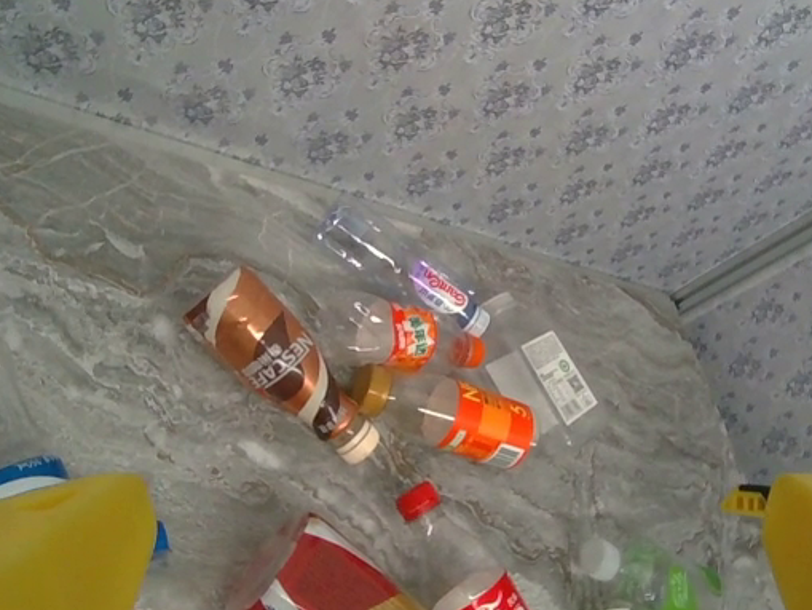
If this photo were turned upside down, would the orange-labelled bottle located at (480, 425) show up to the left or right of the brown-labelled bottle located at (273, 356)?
left
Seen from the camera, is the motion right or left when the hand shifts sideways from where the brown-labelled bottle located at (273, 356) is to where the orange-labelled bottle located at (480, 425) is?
right
